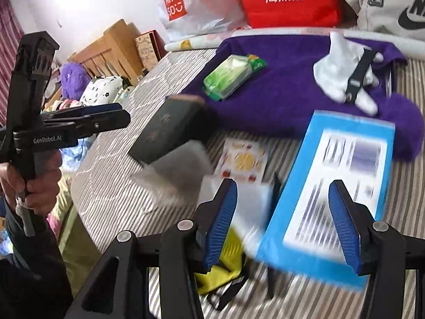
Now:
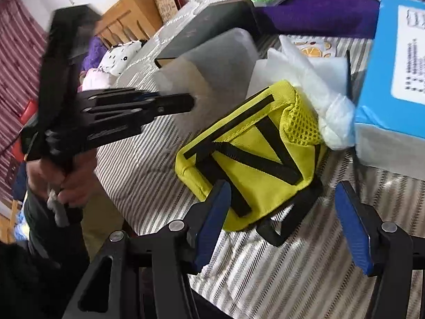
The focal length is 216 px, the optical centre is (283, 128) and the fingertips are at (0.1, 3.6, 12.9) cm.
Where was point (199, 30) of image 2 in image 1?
[161, 131]
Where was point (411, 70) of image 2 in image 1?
[306, 219]
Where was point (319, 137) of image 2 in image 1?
[242, 251]
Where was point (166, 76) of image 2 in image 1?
[138, 179]
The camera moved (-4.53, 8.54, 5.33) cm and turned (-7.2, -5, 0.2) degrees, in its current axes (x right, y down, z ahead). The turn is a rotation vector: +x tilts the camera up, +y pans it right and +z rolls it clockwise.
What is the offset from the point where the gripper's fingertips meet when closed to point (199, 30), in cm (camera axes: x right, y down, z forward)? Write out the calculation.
In image 1: (161, 131)
Lens distortion: too large to triangulate
Depth by eye ≈ 21.0 cm
Right of the camera ≈ -9.3 cm
Down from the camera ≈ -11.0 cm
From the fingertips = (right, down, depth) - fingertips = (-9.3, -11.0, 21.0) - (0.1, 3.6, 12.9) = (-9.4, -14.6, 8.1) cm
Between the fingers? no
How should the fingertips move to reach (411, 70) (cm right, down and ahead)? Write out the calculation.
In image 1: (306, 219)
Lens distortion: too large to triangulate
Depth by eye ≈ 11.1 cm
Right of the camera ≈ 7.8 cm
Down from the camera ≈ -3.5 cm
From the fingertips = (right, down, depth) - fingertips = (7.8, -3.5, 11.1) - (0.1, 3.6, 12.9) = (7.7, -7.1, -1.8) cm
Between the fingers? no
